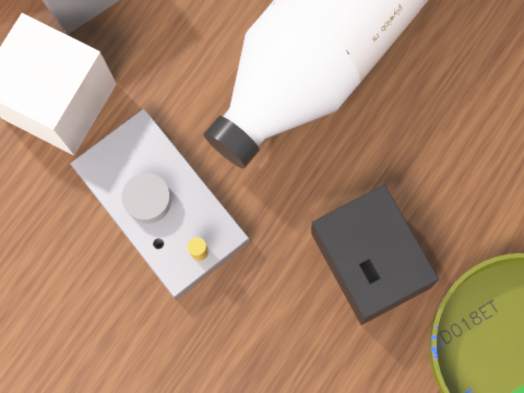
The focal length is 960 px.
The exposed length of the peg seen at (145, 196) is 1.1 centimetres.
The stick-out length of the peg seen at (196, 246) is 1.7 centimetres.
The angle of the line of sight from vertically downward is 14°.
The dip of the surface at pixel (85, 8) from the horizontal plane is 90°.
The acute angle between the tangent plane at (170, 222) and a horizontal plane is 1°.
